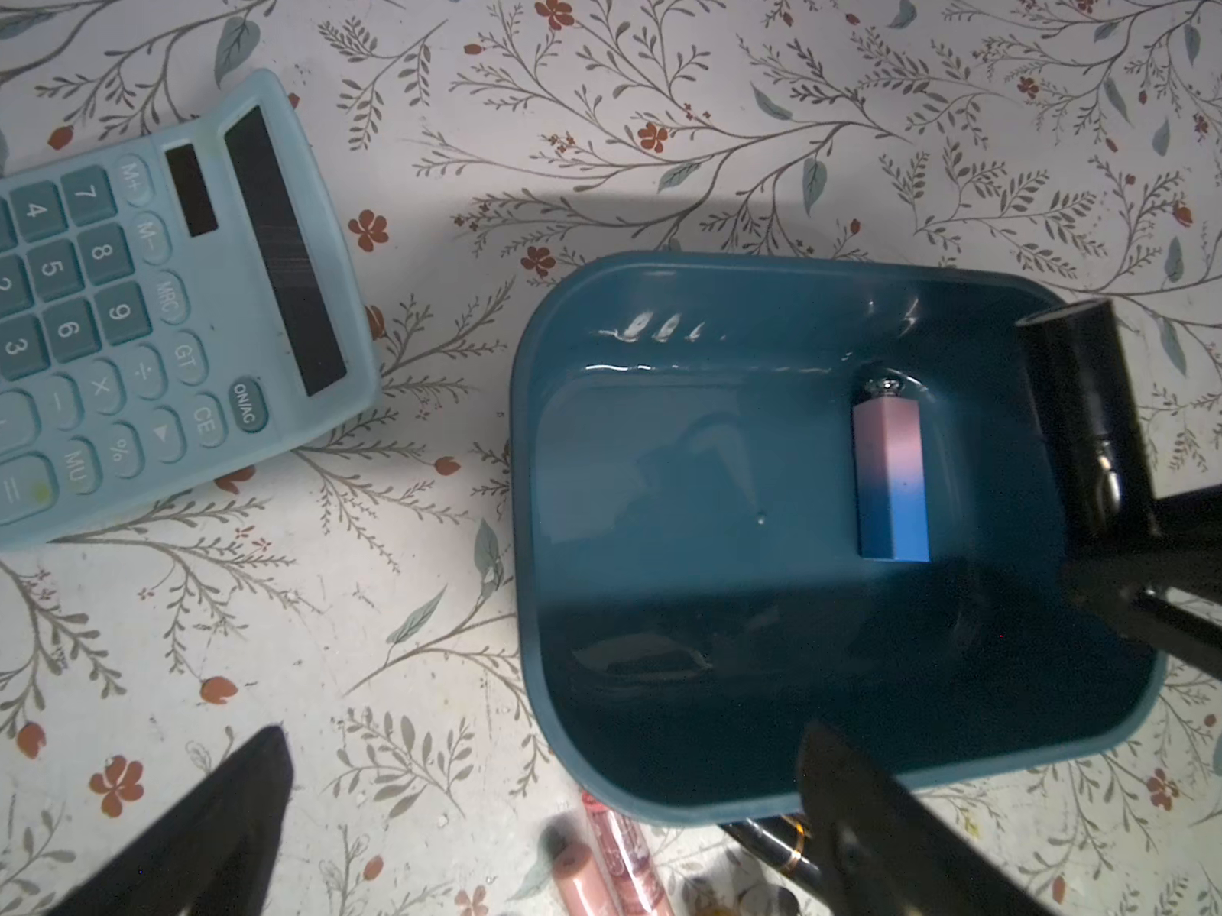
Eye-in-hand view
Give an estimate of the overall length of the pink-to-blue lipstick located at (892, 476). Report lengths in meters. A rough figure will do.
Probably 0.08 meters.
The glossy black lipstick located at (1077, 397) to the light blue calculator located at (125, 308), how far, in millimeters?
293 millimeters
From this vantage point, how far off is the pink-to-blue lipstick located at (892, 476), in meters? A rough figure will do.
Approximately 0.22 meters.
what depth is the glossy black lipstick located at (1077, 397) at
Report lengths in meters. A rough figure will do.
0.14 meters or so.
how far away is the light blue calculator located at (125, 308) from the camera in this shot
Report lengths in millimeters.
Depth: 176 millimeters.
